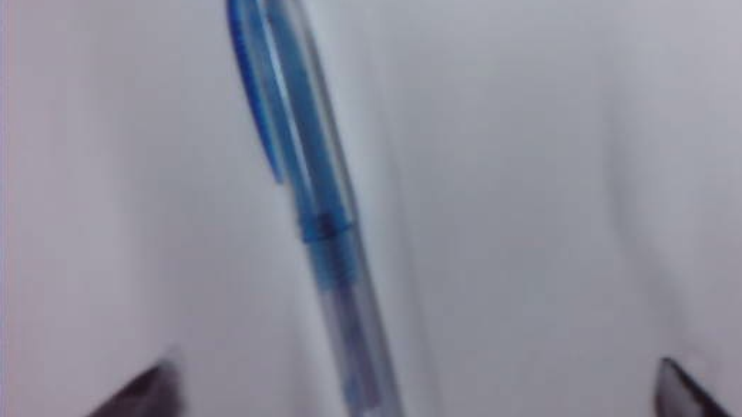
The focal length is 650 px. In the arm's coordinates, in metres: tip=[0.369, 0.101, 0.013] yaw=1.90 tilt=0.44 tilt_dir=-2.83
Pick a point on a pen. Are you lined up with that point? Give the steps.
Pen: at (291, 108)
Going straight down, the gripper lands at: (426, 250)
Offset right in the picture ≈ -0.031 m
Offset up in the picture ≈ 0.034 m
Picture right, in the arm's axes = (cos(yaw), sin(yaw)) = (cos(1.90), sin(1.90)) = (-0.323, 0.946)
Picture up, in the arm's axes = (-sin(yaw), cos(yaw)) = (-0.946, -0.323)
Move = offset right × picture right + offset up × picture up = -0.031 × (-0.323, 0.946) + 0.034 × (-0.946, -0.323) = (-0.022, -0.040) m
New position = tip + move = (0.369, 0.101) + (-0.022, -0.040) = (0.347, 0.061) m
Distance to move = √((-0.022)² + (-0.040)²) = 0.046 m
Lined up (within 0.02 m)? 0.046 ≥ 0.02, so no
